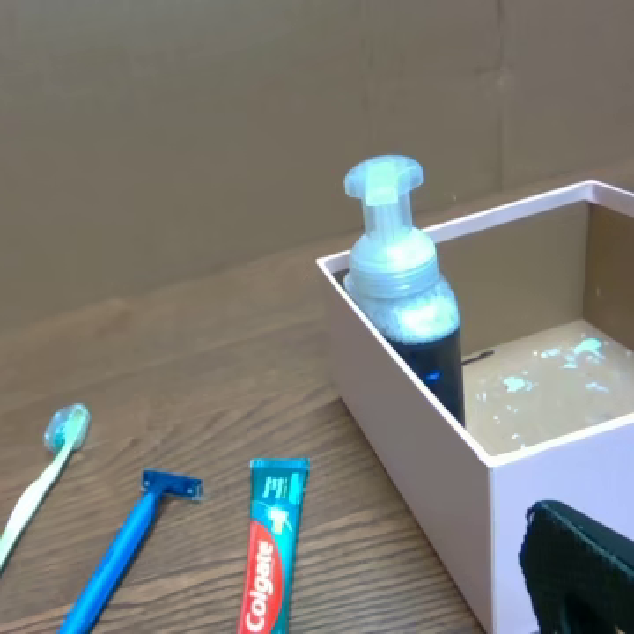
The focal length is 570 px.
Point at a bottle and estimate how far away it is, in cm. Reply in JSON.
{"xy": [397, 287], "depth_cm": 27.1}
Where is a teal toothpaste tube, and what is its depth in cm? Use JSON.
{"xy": [279, 476], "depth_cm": 33.1}
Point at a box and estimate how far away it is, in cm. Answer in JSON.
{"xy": [589, 261], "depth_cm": 38.1}
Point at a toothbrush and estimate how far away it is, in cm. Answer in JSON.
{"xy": [67, 425], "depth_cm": 41.6}
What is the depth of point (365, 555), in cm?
28.3
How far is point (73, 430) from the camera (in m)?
0.41
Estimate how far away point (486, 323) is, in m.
0.39
